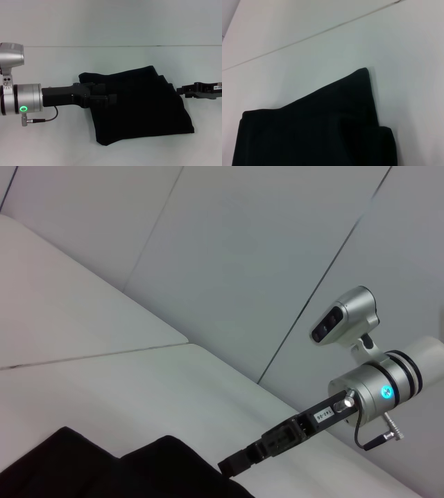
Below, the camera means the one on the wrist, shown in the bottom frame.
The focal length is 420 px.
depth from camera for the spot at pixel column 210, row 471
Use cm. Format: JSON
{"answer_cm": 45.1}

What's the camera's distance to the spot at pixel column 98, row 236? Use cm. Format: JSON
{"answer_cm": 99.6}

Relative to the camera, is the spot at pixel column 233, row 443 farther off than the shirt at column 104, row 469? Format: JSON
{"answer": true}

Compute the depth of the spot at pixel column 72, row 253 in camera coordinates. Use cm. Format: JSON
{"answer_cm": 102.3}

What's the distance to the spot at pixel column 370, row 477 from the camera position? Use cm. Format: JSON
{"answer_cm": 72.7}

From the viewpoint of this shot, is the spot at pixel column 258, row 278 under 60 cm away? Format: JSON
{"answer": false}

